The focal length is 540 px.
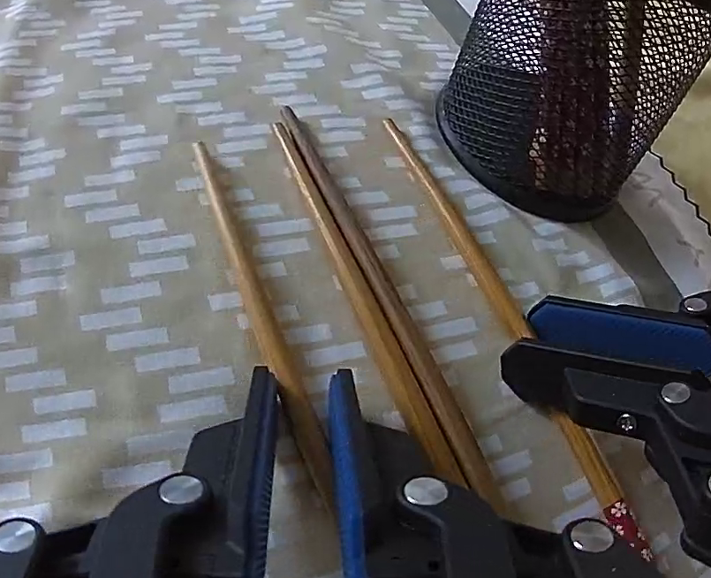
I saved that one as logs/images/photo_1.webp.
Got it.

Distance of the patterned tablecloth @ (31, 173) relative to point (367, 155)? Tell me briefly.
The distance is about 4.4 inches.
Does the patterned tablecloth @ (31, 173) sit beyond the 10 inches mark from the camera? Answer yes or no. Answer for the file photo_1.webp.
no
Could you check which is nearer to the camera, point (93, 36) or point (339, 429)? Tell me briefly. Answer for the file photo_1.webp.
Point (339, 429) is closer to the camera.
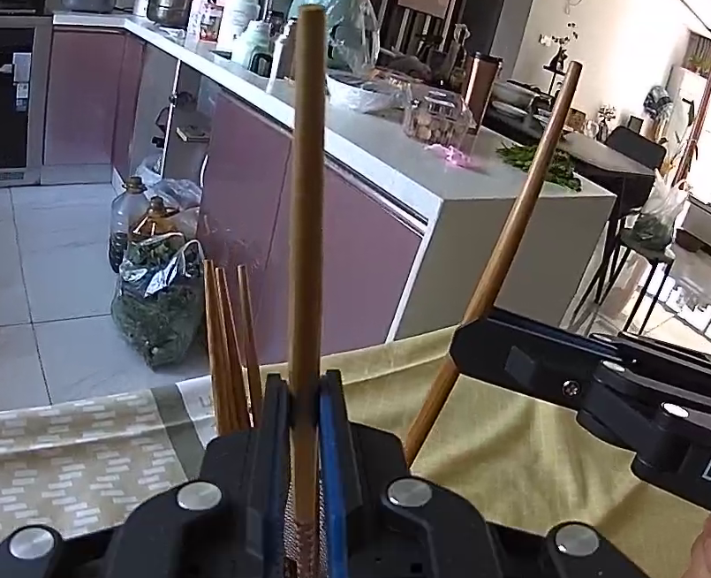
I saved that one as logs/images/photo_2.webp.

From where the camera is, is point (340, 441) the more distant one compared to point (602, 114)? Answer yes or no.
no
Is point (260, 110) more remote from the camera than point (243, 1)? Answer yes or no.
no
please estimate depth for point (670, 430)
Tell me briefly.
Around 4.5 inches.
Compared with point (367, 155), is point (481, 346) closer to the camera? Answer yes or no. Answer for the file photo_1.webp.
yes
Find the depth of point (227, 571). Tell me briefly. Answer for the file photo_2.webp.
Roughly 2.8 inches.
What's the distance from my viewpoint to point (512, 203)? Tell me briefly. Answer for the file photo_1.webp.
About 7.3 inches.
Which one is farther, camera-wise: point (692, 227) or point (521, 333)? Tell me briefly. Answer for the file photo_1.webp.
Probably point (692, 227).
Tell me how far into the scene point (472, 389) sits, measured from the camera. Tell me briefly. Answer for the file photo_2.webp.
Close to 21.4 inches.
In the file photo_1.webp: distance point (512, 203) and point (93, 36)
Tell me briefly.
Close to 7.0 inches.
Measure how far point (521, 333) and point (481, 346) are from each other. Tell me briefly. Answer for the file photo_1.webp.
roughly 0.5 inches
